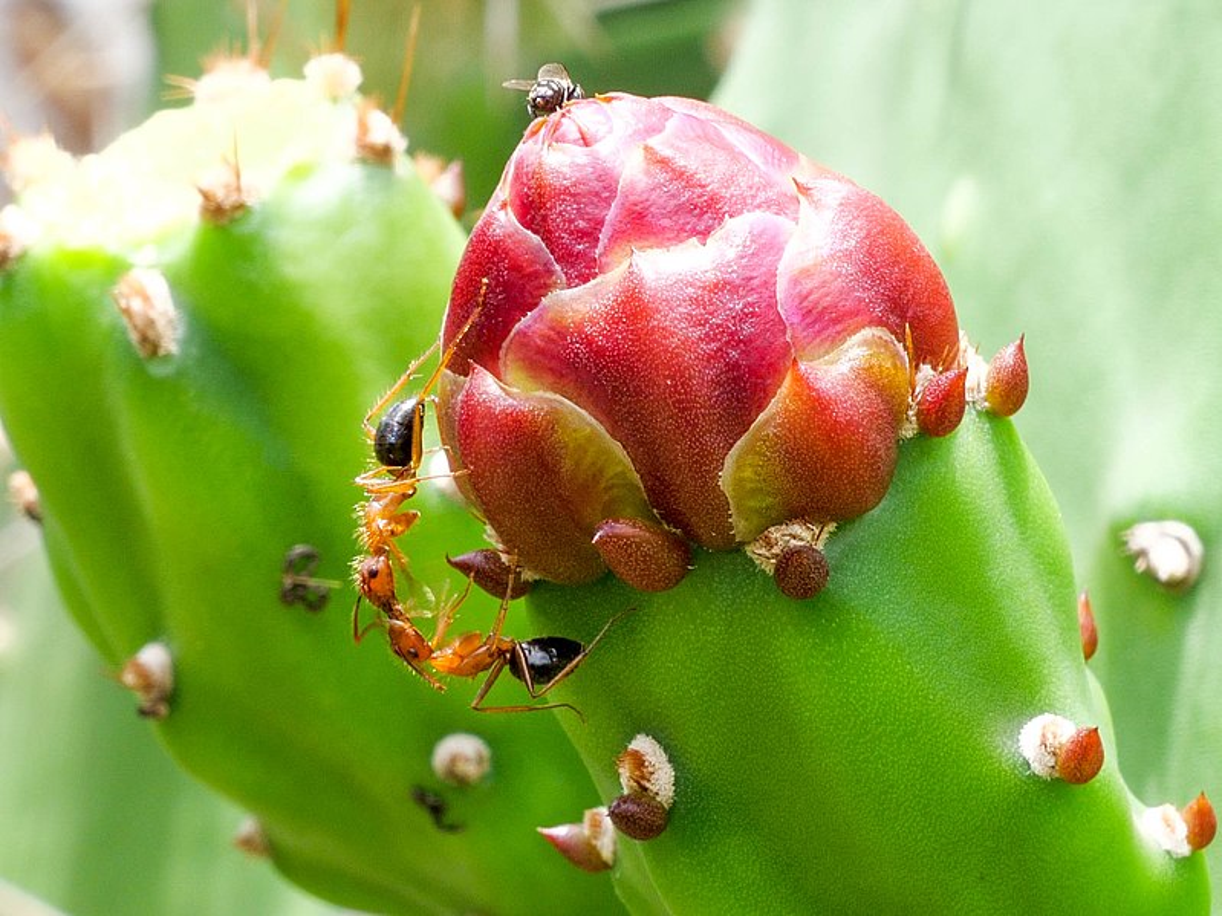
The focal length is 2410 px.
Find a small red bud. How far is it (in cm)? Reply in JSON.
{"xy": [643, 554], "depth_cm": 7.5}
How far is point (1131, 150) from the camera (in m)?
0.105
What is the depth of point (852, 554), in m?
0.075
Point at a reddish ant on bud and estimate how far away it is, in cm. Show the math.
Pixel: (392, 511)
Endpoints: (395, 652), (481, 285)
Size in pixels = √((481 − 395)² + (652 − 285)²) = 377 px
Real size ≈ 1.4 cm
Depth = focal length × real size ÷ size in pixels = 2410 × 1.4 ÷ 377 = 8.9 cm
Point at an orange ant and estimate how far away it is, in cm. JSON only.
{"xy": [477, 649], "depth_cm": 9.0}
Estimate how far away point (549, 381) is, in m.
0.075
